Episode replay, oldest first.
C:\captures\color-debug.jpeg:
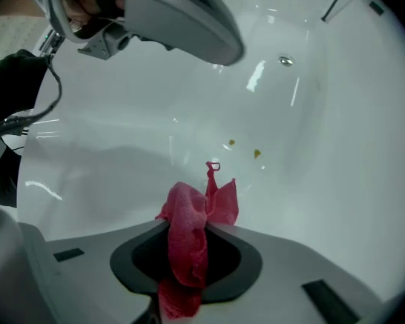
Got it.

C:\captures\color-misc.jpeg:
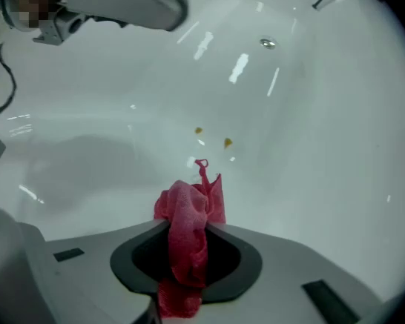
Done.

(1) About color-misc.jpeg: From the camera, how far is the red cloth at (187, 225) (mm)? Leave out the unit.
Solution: 84
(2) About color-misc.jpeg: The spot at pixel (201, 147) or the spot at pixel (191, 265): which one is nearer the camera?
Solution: spot at pixel (191, 265)
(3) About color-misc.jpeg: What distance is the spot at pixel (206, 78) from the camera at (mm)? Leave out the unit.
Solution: 311
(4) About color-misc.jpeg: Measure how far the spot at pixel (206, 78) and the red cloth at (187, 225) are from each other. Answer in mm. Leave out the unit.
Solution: 390
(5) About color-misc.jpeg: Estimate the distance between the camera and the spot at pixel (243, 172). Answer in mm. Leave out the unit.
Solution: 285
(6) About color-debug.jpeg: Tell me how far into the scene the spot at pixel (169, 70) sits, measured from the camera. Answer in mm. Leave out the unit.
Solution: 333
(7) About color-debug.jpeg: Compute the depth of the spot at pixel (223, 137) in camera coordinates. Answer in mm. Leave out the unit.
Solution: 389
